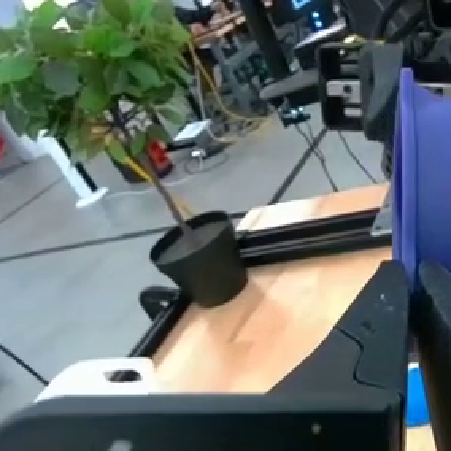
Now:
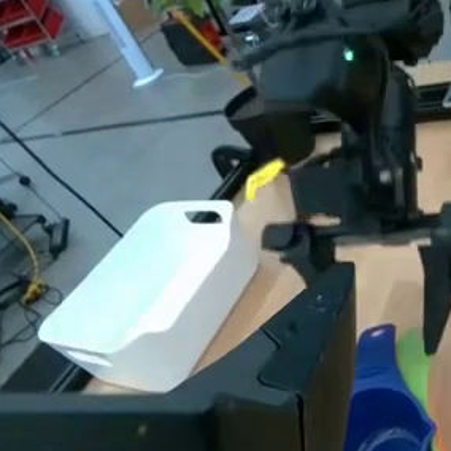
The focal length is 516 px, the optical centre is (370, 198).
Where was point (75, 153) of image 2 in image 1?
[8, 281]
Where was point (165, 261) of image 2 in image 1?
hidden
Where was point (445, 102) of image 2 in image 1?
[373, 230]
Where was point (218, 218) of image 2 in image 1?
[137, 376]
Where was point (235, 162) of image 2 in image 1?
[165, 303]
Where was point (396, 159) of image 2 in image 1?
moved
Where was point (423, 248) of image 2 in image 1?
hidden
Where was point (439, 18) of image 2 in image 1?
moved
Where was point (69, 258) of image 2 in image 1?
out of view
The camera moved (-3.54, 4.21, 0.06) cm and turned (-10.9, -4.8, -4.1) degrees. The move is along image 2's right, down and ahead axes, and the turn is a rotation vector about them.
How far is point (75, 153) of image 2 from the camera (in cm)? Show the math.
In image 1: (8, 281)
Lens distortion: too large to triangulate
Depth: about 386.3 cm
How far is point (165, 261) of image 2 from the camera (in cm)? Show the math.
In image 1: hidden, so can't triangulate
Depth: about 61.0 cm
